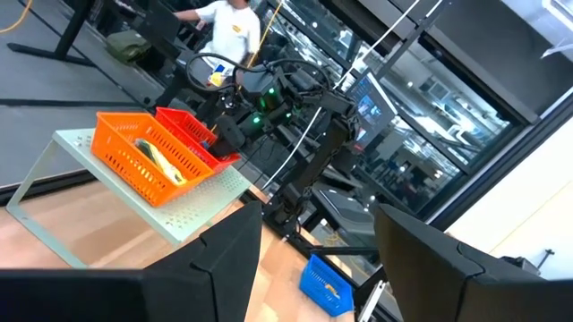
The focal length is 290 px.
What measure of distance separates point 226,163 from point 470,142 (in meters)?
3.484

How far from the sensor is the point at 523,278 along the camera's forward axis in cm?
5.6

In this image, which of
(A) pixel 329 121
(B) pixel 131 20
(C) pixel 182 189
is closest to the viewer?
(C) pixel 182 189

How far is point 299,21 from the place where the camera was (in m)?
3.266

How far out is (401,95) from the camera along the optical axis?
3.332 meters

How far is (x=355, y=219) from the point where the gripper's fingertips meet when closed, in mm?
1453

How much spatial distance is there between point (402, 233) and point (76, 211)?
1.941ft

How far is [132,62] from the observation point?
3.482 metres

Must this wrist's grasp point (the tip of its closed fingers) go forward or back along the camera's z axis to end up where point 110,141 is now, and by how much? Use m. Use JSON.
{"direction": "forward", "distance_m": 0.292}

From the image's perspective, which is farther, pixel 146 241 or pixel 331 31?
pixel 331 31

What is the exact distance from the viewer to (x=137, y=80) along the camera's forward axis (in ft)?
11.043

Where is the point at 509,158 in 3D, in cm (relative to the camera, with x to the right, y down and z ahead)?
(64.0, -1.7, 83.0)

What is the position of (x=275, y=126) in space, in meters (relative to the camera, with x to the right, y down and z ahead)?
(-0.027, -0.076, 0.585)

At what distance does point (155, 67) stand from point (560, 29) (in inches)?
157.58

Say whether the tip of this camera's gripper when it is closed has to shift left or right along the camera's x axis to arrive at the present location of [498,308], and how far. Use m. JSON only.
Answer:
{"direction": "right", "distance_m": 0.027}

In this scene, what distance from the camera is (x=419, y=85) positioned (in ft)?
10.774

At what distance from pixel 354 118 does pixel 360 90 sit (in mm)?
720

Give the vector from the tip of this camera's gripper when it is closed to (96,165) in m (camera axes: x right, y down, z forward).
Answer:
(-0.277, -0.018, 0.288)

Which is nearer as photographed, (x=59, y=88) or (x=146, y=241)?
(x=146, y=241)

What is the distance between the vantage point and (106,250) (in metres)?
0.481

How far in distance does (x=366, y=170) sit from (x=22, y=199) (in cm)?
330.8

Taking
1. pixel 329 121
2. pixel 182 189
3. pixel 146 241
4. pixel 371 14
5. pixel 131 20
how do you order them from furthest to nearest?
pixel 371 14 > pixel 131 20 > pixel 329 121 > pixel 146 241 > pixel 182 189

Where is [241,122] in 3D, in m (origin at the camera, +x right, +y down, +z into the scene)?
(-0.094, -0.082, 0.573)

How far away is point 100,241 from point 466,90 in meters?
3.680

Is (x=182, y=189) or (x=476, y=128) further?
(x=476, y=128)

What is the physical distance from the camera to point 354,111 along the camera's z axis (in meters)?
0.739

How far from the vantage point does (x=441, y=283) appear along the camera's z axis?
6.6cm
